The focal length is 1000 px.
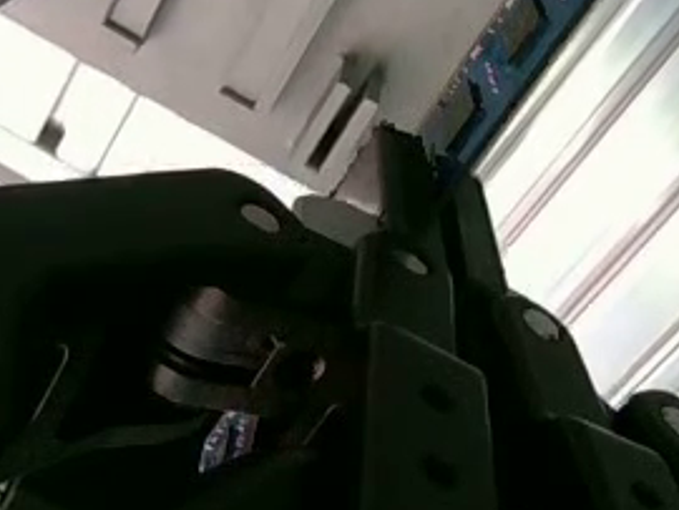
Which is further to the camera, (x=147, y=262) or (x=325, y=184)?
(x=325, y=184)

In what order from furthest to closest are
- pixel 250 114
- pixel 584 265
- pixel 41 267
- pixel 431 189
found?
pixel 584 265 → pixel 250 114 → pixel 431 189 → pixel 41 267

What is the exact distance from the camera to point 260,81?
0.330 meters

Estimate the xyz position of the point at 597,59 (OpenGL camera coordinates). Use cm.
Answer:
(8.5, 6.5, -33.1)

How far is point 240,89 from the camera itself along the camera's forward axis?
1.093 ft

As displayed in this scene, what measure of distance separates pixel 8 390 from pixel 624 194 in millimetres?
304

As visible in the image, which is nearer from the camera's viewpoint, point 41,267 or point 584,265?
point 41,267

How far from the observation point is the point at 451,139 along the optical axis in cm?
15.9

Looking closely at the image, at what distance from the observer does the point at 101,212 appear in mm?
104

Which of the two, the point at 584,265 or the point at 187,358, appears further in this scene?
the point at 584,265

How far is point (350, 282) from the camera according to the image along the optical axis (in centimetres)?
12.0

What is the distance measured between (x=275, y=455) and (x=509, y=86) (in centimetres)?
8.3

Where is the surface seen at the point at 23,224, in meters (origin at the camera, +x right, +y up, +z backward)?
(-0.031, 0.003, -0.097)

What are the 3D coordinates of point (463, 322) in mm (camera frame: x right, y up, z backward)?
(17, -9, -133)

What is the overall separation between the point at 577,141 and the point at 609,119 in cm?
1.3

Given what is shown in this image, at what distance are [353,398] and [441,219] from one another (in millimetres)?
59

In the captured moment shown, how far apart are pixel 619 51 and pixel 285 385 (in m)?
0.251

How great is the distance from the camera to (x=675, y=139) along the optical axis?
34.2 centimetres

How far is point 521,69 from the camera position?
0.501ft

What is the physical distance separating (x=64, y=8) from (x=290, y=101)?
81 mm

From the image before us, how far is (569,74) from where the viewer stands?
33.4cm

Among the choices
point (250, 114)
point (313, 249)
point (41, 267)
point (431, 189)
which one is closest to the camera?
point (41, 267)

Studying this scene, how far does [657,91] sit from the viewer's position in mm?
334
